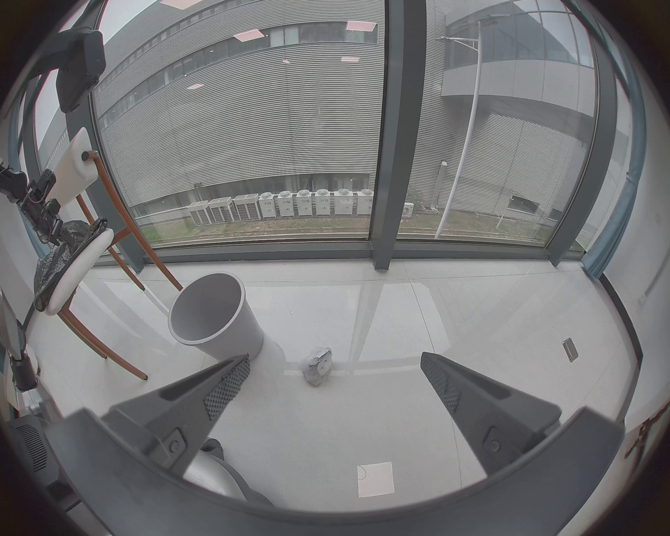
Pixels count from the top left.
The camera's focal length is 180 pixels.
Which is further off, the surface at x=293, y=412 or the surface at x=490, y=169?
surface at x=490, y=169
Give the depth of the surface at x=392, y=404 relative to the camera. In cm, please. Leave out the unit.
43.5
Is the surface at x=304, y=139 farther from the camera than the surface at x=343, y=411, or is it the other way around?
surface at x=304, y=139
